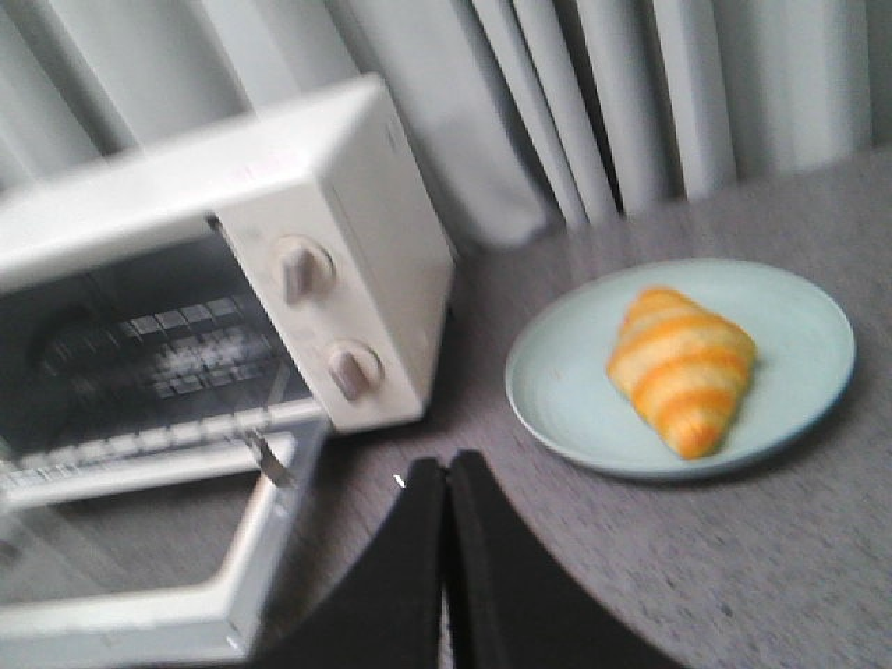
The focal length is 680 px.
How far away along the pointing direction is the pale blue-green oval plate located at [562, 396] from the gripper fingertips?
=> Roughly 11.9in.
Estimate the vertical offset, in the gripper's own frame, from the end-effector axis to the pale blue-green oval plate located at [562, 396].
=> 5.3in down.
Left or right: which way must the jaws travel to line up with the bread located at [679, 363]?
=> Right.
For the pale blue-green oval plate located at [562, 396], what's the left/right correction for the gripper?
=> 3.0in right.
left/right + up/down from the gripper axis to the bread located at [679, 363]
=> 5.1in right, 3.3in down.
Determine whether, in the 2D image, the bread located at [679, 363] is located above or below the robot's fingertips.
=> Above.
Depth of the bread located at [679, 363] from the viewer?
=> Roughly 14.9in.
